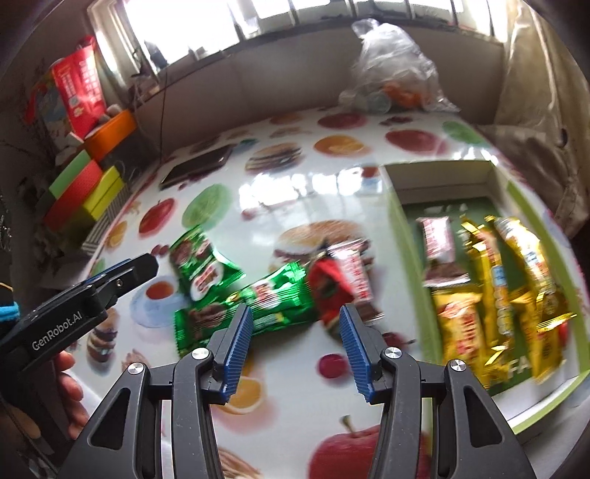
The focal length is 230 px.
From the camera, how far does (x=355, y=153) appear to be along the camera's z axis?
0.950ft

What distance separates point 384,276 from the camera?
17.1cm

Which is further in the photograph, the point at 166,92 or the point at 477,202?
the point at 166,92

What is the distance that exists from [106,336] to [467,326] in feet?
1.240

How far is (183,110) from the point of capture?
0.483 metres

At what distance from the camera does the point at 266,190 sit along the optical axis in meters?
0.285

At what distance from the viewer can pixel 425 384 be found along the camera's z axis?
0.062m

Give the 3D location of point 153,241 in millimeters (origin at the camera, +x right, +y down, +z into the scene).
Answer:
(-210, -15, 295)

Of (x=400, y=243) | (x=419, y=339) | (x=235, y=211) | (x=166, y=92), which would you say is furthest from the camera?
(x=166, y=92)

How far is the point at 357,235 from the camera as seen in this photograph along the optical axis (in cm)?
20.3

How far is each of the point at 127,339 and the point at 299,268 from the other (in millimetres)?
219

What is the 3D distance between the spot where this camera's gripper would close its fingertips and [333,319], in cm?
3.7

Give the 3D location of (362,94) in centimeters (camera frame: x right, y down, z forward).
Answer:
(13.6, -30.9, 35.7)

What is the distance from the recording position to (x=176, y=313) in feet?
0.628

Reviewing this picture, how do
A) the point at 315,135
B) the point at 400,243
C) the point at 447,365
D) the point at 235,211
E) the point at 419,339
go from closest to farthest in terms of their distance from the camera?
the point at 447,365 < the point at 419,339 < the point at 400,243 < the point at 235,211 < the point at 315,135

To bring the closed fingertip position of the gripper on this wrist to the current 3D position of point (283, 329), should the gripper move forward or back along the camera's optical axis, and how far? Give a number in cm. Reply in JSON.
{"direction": "forward", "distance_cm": 3.8}

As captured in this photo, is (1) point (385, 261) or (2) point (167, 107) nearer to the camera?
(1) point (385, 261)

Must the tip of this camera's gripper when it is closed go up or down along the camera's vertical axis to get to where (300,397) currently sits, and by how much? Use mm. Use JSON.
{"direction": "down", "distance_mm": 64}

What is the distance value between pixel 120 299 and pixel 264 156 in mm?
313

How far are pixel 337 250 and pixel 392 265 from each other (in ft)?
0.156

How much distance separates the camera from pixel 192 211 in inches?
12.12

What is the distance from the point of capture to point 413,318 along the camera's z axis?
0.470ft

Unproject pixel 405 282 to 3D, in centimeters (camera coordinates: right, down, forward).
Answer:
(8.7, 2.4, 16.2)

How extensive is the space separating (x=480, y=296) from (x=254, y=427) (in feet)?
0.606

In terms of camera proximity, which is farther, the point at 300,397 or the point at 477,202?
the point at 477,202

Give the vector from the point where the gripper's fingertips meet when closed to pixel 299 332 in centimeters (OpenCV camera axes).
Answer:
(0.3, 2.4, 3.3)

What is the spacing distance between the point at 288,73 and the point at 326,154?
12.31 inches
